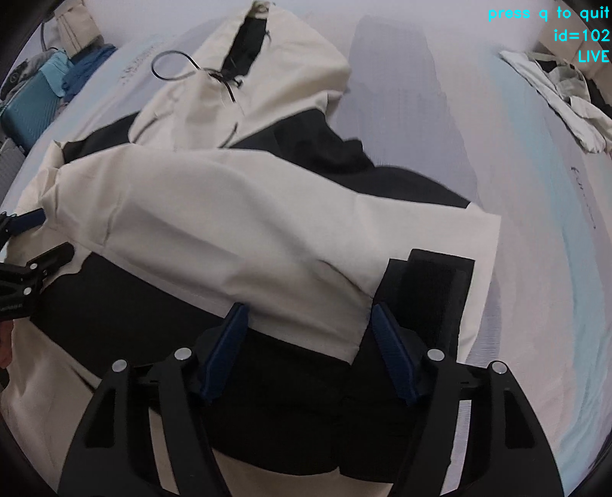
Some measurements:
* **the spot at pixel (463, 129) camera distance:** 211 mm
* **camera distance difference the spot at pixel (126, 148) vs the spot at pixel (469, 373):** 57 mm
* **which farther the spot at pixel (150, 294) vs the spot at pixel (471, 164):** The spot at pixel (471, 164)
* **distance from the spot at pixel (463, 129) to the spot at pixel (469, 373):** 269 mm
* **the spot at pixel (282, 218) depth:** 113 mm
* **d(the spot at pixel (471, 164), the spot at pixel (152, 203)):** 273 mm
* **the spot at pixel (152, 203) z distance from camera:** 113 mm
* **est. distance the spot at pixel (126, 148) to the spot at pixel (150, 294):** 106 mm
